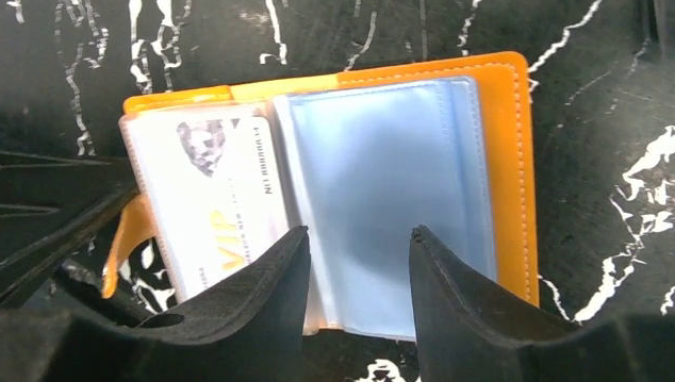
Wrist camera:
**Question:** The surface at (444, 30) or the surface at (174, 43): which one is nearer the camera?
Options: the surface at (444, 30) | the surface at (174, 43)
**Answer:** the surface at (444, 30)

**Question:** The surface at (105, 115) or the surface at (369, 87): which one is nearer the camera?
Options: the surface at (105, 115) | the surface at (369, 87)
**Answer:** the surface at (369, 87)

**Question:** The surface at (571, 43) or the surface at (329, 10): which one is nearer the camera?
Options: the surface at (329, 10) | the surface at (571, 43)
**Answer:** the surface at (571, 43)

**Question:** If I'm looking through this camera, how far away is the surface at (608, 310)?
Options: 275 mm | 145 mm
**Answer:** 145 mm

**Question:** How distant is the surface at (369, 87) from the surface at (174, 43)?
Options: 85 mm | 173 mm
**Answer:** 85 mm

